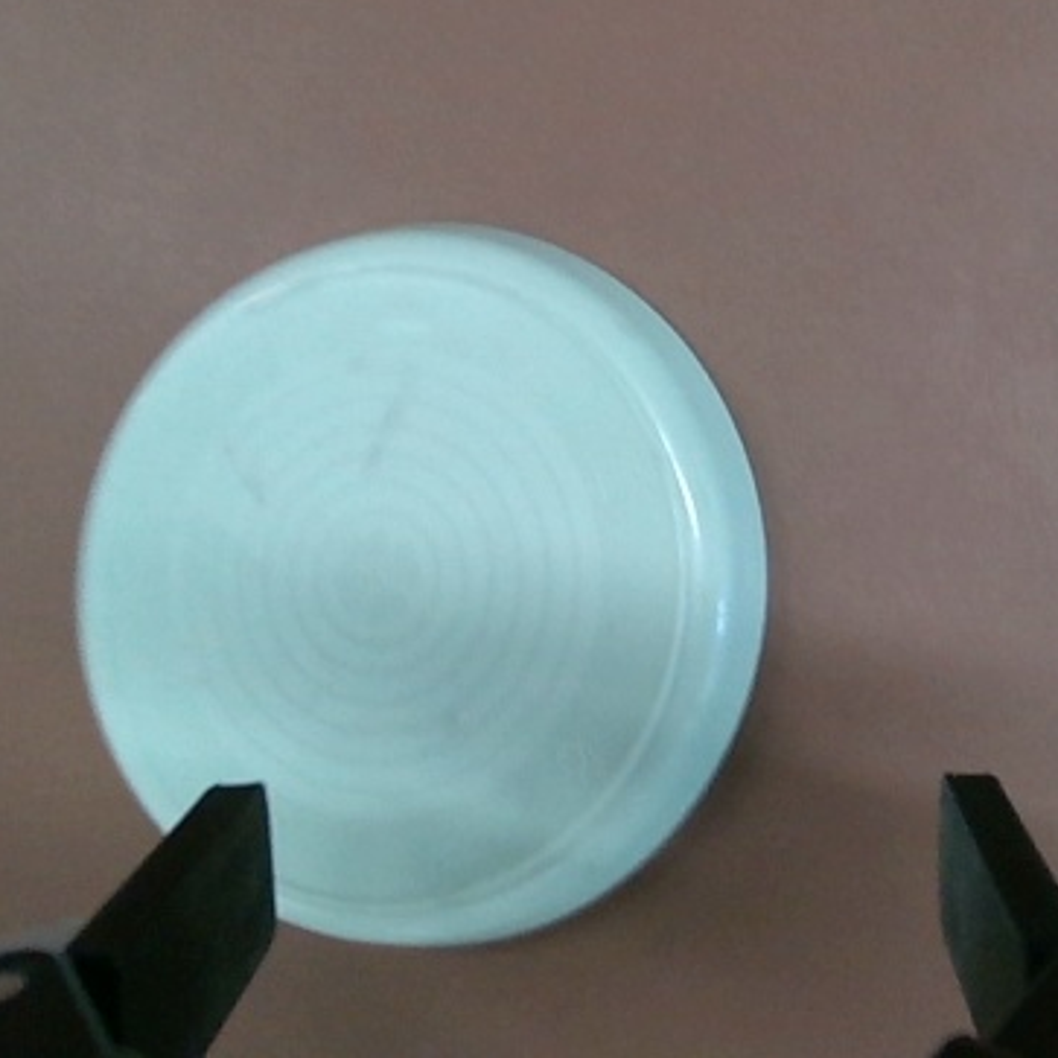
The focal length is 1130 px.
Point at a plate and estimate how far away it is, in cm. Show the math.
Position in the image: (424, 549)
Edge pixels: (422, 228), (422, 942)
Span in the image = 942 - 228 = 714 px
Real span: about 17.1 cm
Distance = focal length * real span / span in the image = 1130 * 17.1 / 714 = 27.1 cm
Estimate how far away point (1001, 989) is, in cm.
11.9
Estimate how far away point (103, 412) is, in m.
0.318
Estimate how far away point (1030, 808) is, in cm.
25.9
